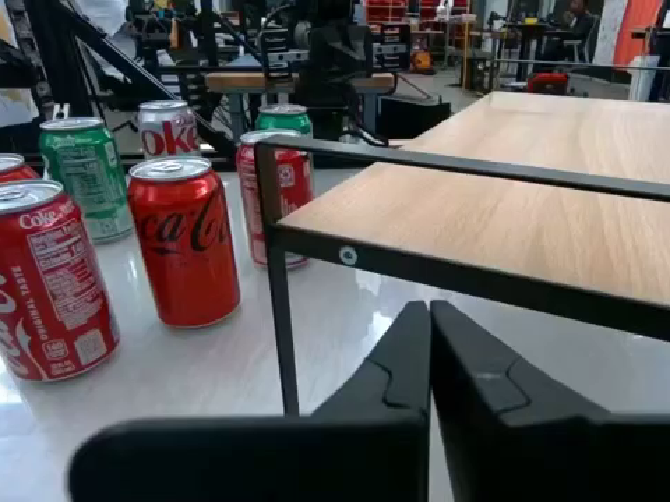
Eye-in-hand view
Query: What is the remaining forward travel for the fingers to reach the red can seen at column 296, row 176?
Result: Along where the gripper points, the separation between its tips and the red can seen at column 296, row 176 is 0.298 metres.
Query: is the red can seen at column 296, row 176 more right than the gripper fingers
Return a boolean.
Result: false
